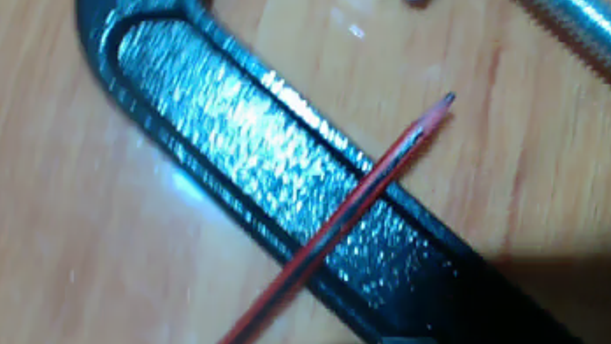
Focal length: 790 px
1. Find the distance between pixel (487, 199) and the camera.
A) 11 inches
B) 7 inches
A
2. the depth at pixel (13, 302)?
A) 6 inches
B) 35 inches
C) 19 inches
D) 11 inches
D
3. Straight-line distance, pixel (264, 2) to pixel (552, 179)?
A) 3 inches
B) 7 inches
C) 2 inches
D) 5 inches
D
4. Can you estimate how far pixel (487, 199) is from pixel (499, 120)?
1 inch
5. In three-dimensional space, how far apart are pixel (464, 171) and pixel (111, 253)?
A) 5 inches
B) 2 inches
A
